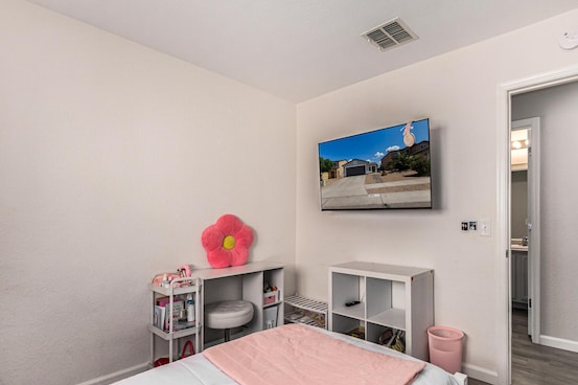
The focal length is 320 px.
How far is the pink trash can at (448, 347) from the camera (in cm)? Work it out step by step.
Endpoints: (450, 327), (450, 373)
Actual size ≈ 33.3 cm
Size in pixels = 373 − 327 = 46 px
Depth = focal length × actual size ÷ size in pixels = 320 × 33.3 ÷ 46 = 231.7 cm
